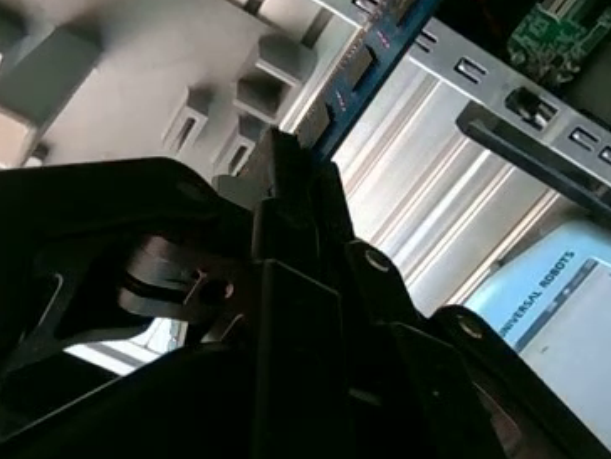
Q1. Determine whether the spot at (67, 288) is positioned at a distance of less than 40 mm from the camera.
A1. no

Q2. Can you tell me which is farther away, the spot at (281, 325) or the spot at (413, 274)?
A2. The spot at (413, 274) is deeper.

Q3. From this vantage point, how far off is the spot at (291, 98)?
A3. It's roughly 377 mm from the lens.

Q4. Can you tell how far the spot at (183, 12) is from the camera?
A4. I'd estimate 383 mm.

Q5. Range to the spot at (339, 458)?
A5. About 76 mm.

